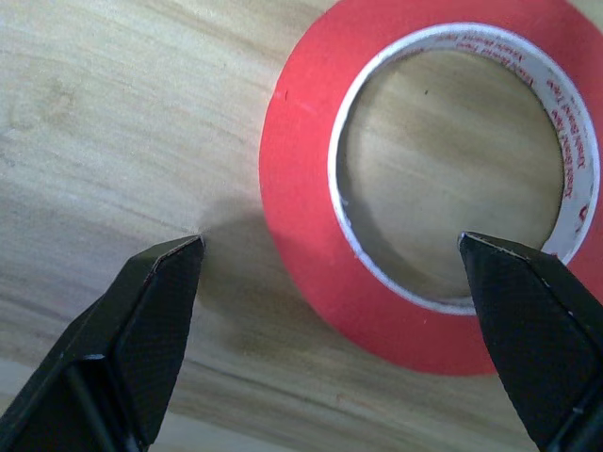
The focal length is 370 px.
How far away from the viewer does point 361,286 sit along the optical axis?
4.00 inches

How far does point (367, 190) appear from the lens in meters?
0.108

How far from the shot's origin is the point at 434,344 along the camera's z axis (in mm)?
104

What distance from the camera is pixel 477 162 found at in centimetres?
11.4

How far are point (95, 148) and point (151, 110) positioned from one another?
18 mm

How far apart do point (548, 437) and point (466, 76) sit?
97 mm

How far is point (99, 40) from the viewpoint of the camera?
0.328ft

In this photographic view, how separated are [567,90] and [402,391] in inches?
4.00

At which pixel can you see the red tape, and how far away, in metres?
(311, 282), 0.101 metres

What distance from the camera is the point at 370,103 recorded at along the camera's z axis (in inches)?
4.27

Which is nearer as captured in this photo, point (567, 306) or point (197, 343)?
point (567, 306)

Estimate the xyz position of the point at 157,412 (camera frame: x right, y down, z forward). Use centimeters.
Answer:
(-2.7, 3.6, 7.1)

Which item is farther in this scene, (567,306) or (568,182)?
(568,182)

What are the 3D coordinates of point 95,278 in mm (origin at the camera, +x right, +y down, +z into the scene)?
(-55, 14, 100)

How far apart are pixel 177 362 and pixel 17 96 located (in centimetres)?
8.2

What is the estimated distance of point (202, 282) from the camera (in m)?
0.104

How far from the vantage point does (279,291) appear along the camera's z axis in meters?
0.105
